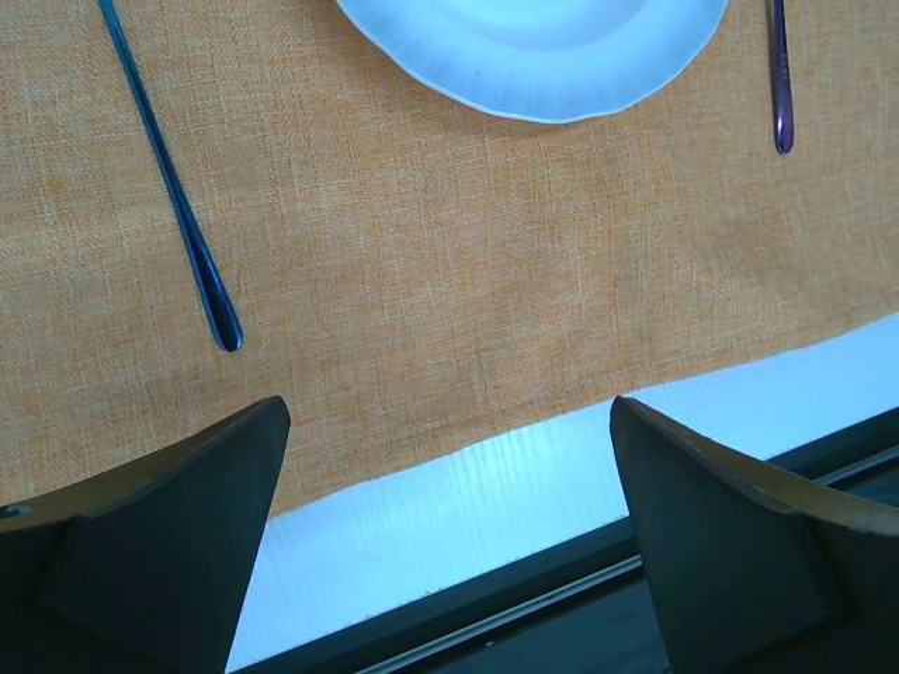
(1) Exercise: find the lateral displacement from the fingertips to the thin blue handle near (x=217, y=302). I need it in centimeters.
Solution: Left 9.9cm
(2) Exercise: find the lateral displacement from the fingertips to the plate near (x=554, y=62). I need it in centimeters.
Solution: Right 4.4cm
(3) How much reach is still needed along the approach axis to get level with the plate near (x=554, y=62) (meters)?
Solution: ~0.159m
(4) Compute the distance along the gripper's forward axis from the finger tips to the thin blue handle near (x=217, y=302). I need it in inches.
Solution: ~3.2in
